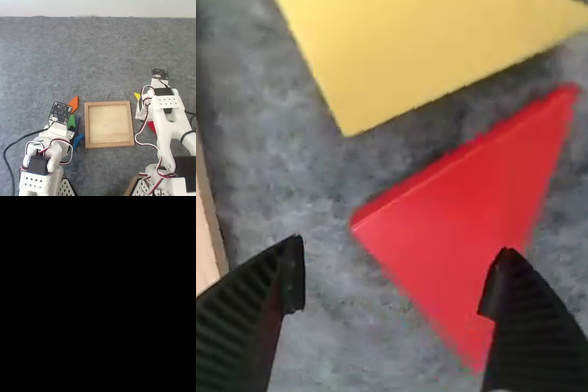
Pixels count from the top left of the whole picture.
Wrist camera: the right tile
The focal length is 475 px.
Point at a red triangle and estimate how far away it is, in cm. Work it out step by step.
Pixel: (468, 221)
Opposite edges: (400, 183), (531, 230)
Apparent size = sqrt((531 - 400)**2 + (230 - 183)**2) = 139 px
Physical size ~ 3.9 cm
Depth = focal length * physical size / apparent size = 475 * 3.9 / 139 = 13.3 cm
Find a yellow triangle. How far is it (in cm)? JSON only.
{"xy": [404, 19], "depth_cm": 11.6}
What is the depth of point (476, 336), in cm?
15.0
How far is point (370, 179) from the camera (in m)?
0.137
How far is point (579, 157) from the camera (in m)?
0.132
